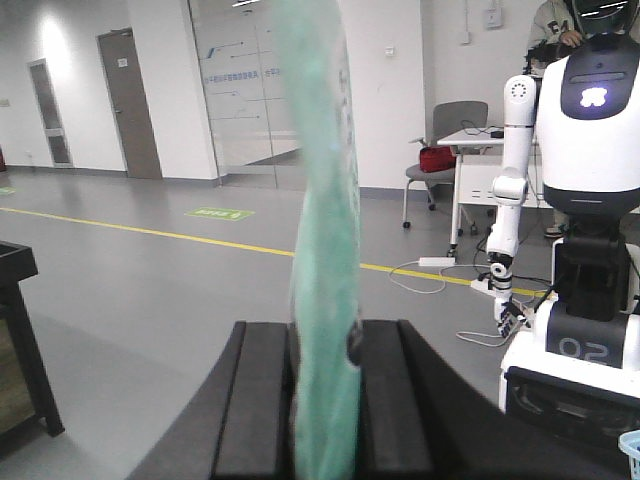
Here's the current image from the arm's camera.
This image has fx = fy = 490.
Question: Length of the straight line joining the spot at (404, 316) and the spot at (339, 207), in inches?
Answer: 97.6 in

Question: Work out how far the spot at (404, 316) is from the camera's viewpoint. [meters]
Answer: 2.476 m

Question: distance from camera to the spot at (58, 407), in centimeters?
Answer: 209.0 cm

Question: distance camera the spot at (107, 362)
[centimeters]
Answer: 240.5 cm

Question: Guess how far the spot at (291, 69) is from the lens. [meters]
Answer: 0.077 m

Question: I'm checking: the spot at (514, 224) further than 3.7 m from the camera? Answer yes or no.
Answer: No

